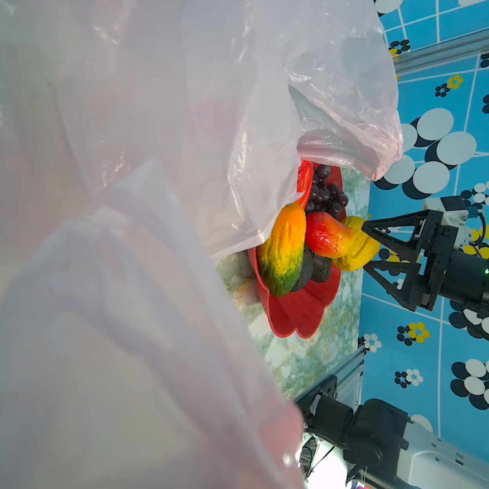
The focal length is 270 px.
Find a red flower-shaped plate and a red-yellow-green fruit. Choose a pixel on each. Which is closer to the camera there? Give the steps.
Red flower-shaped plate: pixel (296, 311), depth ≈ 38.8 cm
Red-yellow-green fruit: pixel (329, 236), depth ≈ 34.5 cm
Comparison: 34.5 < 38.8
Answer: red-yellow-green fruit
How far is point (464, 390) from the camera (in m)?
0.640
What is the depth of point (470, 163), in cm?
67.0
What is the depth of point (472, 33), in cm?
65.6
